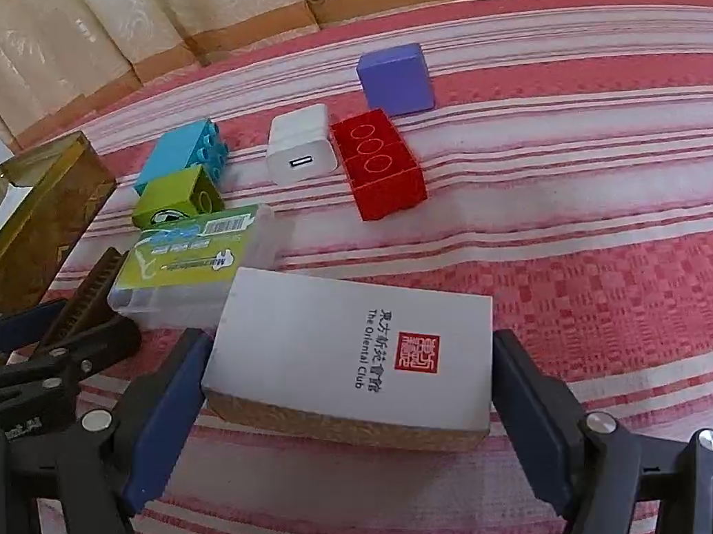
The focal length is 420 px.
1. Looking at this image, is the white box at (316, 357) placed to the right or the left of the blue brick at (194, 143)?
right
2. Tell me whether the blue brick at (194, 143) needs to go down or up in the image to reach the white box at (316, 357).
down
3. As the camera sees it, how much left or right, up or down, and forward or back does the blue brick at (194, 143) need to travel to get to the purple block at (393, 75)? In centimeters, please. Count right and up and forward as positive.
12.1, 3.7, -1.0
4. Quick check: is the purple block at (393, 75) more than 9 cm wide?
no
